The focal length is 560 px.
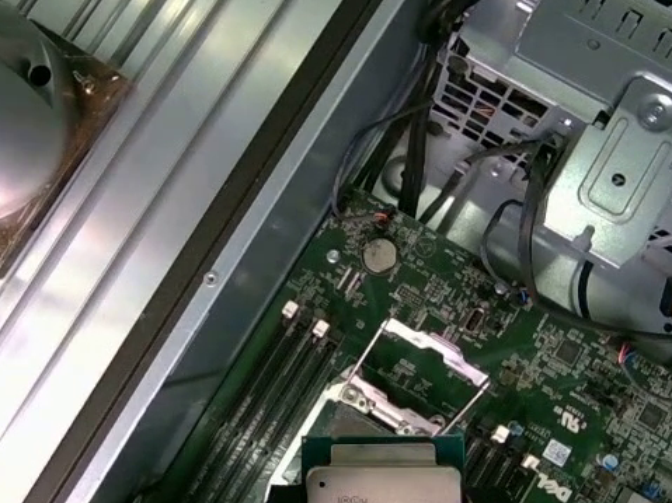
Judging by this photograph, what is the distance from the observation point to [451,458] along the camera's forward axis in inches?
5.96

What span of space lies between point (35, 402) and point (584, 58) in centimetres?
37.4

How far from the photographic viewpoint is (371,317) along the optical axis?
0.327 metres

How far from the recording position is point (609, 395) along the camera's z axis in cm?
31.1

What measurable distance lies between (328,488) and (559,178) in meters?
0.177

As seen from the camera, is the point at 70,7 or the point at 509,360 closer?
the point at 509,360

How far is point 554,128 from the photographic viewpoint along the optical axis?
0.275 metres

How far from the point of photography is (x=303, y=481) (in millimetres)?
143

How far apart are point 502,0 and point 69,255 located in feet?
0.985

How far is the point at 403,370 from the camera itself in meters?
0.321

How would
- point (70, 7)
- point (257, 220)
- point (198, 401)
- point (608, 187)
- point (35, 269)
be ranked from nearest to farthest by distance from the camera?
1. point (257, 220)
2. point (608, 187)
3. point (198, 401)
4. point (35, 269)
5. point (70, 7)

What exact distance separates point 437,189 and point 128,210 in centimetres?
20.2

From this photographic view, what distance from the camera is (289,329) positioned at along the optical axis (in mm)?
325

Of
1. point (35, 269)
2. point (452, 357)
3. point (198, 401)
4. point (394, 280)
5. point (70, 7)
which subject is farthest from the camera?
point (70, 7)

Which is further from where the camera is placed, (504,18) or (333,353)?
(333,353)

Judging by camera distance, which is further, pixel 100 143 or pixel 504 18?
pixel 100 143

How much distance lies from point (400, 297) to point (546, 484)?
13.4cm

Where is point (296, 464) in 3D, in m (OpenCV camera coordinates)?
(-0.023, 0.123, 0.315)

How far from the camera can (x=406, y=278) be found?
0.329 m

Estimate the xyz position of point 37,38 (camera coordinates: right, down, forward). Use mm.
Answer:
(-187, -134, 352)

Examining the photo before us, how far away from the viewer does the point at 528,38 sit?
0.261 metres

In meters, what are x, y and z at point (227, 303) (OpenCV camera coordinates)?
(-0.048, 0.023, 0.247)

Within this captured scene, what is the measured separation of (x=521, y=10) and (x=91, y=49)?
0.299 metres
